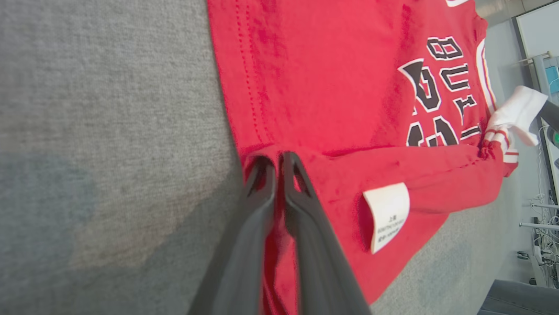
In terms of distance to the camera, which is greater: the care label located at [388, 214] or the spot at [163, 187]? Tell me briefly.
the care label located at [388, 214]

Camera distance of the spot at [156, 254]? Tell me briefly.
Approximately 81 mm.

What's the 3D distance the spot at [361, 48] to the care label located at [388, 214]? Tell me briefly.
Roughly 101 mm in a straight line.

